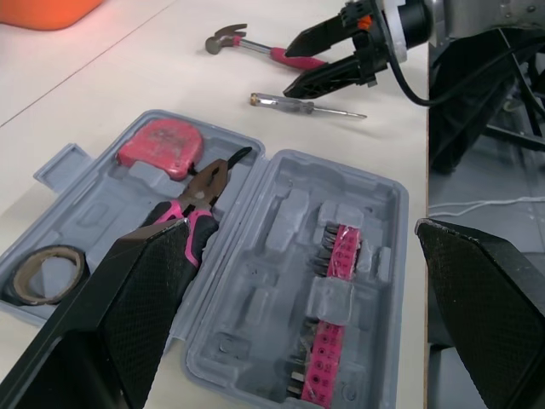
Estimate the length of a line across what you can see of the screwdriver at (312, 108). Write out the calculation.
True size ≈ 12.5 cm
Edges: (251, 98), (364, 118)
Size in the image = √((364 - 251)² + (118 - 98)²) = 115 px
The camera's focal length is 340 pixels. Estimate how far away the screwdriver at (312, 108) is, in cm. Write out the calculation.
Depth = focal length · true size / size in the image = 340 · 12.5 / 115 = 37.0 cm
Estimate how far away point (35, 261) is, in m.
0.217
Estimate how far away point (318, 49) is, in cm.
34.0
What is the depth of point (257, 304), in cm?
21.7
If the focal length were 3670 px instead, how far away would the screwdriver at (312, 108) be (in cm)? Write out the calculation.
Depth = focal length · true size / size in the image = 3670 · 12.5 / 115 = 398.9 cm
